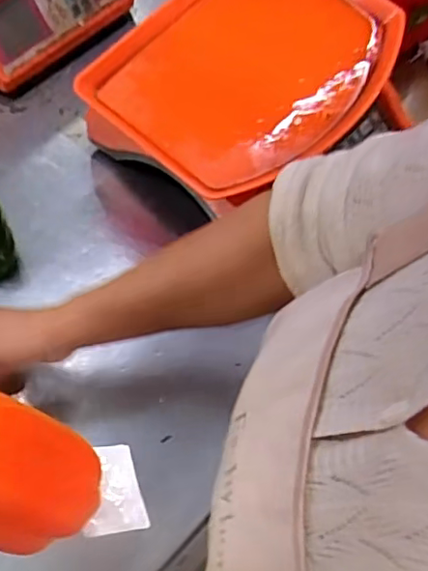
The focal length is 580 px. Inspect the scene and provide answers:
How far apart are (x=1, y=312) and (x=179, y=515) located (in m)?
0.257

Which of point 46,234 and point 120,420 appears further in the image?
point 46,234

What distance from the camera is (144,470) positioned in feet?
1.819

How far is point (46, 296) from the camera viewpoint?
2.033 feet

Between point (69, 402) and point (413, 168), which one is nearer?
point (413, 168)

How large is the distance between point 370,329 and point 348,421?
44 mm

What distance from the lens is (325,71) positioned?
665 mm

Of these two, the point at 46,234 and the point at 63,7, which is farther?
the point at 63,7

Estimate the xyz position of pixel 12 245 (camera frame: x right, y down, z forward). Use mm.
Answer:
(-214, -40, 601)

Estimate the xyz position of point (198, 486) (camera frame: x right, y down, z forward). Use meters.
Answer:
(-0.015, 0.200, 0.549)

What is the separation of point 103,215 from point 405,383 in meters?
0.484

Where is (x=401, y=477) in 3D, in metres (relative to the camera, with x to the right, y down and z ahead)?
(0.071, 0.074, 0.220)

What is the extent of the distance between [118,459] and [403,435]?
0.192 metres

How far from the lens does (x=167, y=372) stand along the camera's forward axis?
0.597 meters

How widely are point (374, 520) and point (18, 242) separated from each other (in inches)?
20.16

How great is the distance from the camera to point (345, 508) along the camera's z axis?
23.3 cm

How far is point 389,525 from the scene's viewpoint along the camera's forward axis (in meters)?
0.213

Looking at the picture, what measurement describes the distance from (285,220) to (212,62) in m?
0.295

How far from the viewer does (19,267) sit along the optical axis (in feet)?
2.051

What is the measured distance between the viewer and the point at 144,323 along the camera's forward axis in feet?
1.551

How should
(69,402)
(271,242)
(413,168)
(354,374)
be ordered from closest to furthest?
1. (354,374)
2. (413,168)
3. (271,242)
4. (69,402)

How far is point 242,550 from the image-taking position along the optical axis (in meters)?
0.271

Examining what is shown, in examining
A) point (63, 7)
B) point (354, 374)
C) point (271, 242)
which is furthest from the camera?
point (63, 7)
